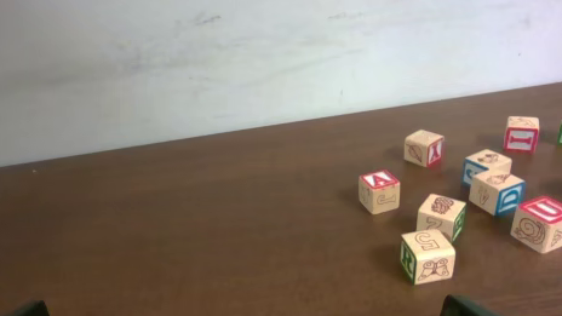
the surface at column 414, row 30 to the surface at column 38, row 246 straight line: 571 millimeters
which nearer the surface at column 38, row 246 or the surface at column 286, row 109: the surface at column 38, row 246
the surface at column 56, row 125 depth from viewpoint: 600 millimeters
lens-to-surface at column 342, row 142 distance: 553 millimeters
